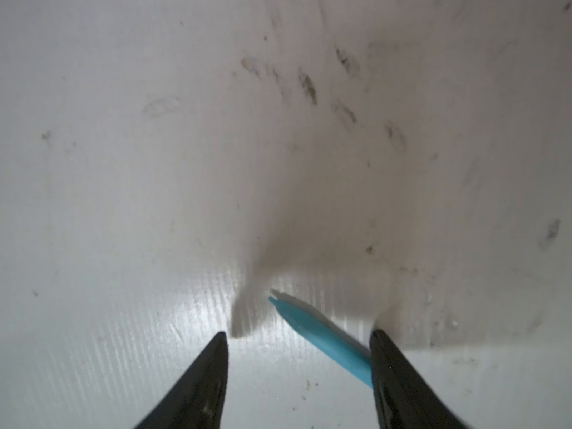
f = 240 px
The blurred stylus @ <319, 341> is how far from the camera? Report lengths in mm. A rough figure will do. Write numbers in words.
Ninety-three millimetres.

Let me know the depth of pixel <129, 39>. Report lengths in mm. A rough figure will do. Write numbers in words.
Seventy-five millimetres.

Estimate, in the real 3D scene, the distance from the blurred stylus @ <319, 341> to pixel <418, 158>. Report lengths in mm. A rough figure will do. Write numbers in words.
Seventy-one millimetres.

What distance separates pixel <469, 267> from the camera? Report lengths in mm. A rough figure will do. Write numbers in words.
Eighty-two millimetres.

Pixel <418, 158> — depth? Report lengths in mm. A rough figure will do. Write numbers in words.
Seventy-five millimetres.

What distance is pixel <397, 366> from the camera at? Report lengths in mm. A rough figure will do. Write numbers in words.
Seventy-six millimetres.

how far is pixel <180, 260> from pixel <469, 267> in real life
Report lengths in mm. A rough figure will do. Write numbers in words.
One hundred four millimetres.

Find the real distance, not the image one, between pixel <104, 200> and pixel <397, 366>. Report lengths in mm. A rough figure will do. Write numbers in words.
One hundred fourteen millimetres.

